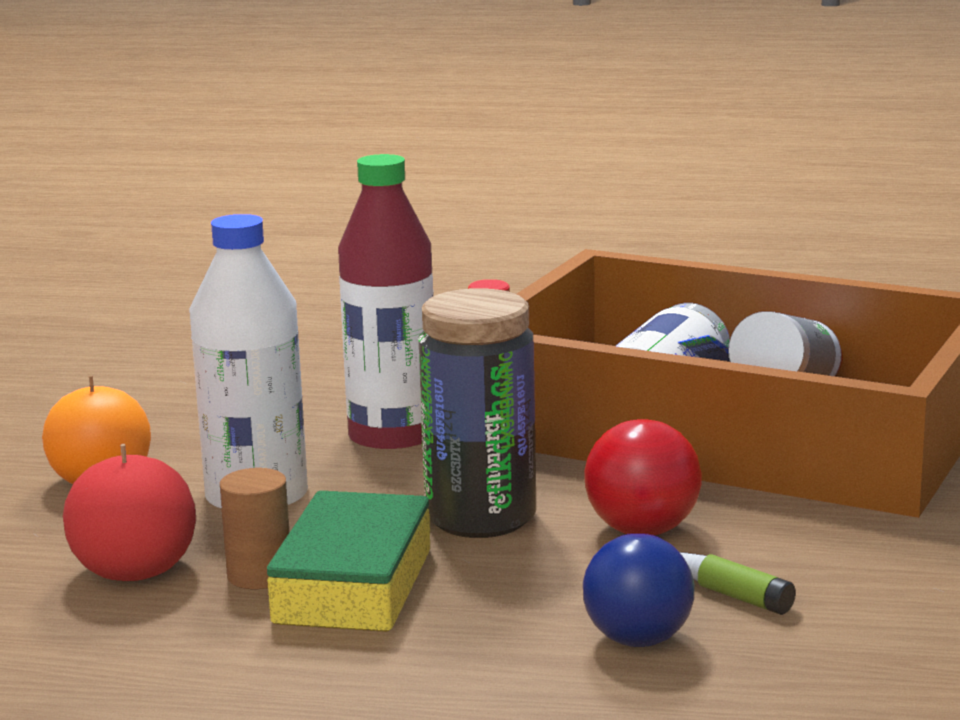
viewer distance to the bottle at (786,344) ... 44.7 inches
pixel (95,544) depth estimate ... 39.0 inches
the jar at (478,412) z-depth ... 40.6 inches
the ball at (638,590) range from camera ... 35.7 inches
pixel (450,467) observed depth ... 41.2 inches
